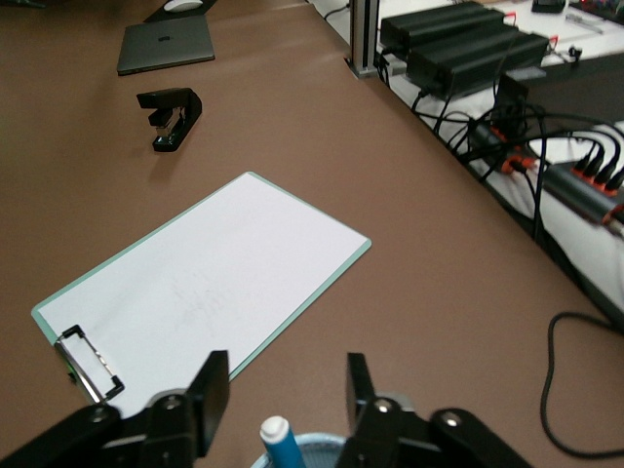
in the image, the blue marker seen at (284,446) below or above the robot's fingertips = Below
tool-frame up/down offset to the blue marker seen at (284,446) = Down by 21 mm
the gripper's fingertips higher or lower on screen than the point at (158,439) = Higher
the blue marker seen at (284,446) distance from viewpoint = 147 mm
